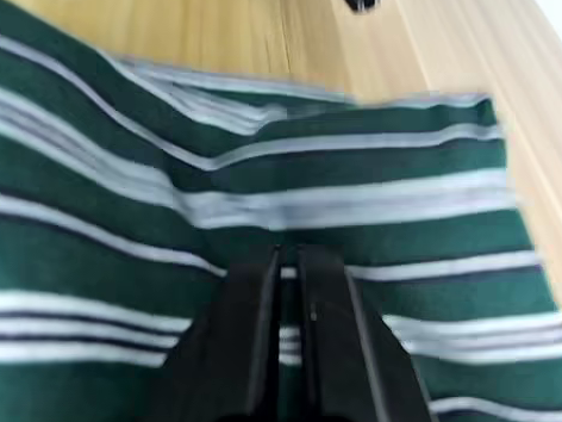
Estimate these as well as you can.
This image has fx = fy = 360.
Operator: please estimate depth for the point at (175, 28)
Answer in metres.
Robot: 0.169 m
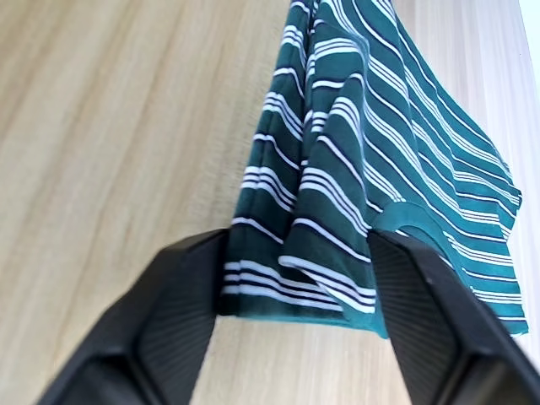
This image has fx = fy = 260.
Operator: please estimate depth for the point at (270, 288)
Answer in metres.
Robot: 0.093 m
